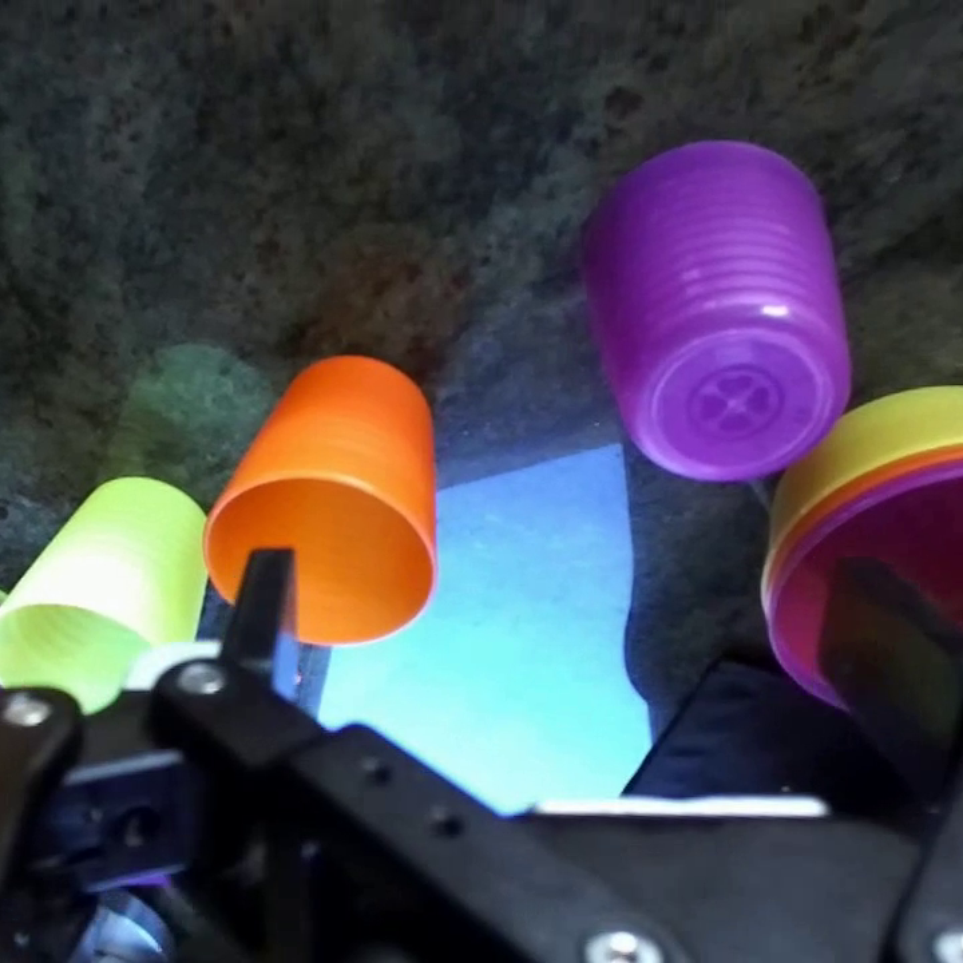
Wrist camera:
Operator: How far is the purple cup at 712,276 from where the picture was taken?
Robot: 24.6 cm from the camera.
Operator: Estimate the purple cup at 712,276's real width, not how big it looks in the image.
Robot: Best guess: 6.6 cm.
